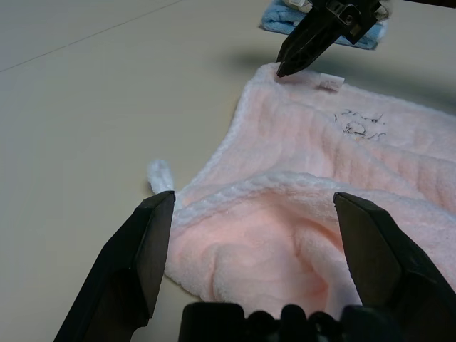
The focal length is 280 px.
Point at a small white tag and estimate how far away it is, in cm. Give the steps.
Pixel: (331, 82)
Opposite edges: (320, 79), (341, 85)
Apparent size = sqrt((341 - 320)^2 + (85 - 79)^2) = 22 px
Actual size: about 2.3 cm
Distance = focal length * actual size / apparent size = 280 * 2.3 / 22 = 29.3 cm
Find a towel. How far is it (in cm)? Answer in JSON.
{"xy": [255, 241], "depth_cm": 17.2}
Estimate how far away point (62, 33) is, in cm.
41.1
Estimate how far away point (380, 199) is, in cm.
14.1
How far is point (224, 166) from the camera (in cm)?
22.5
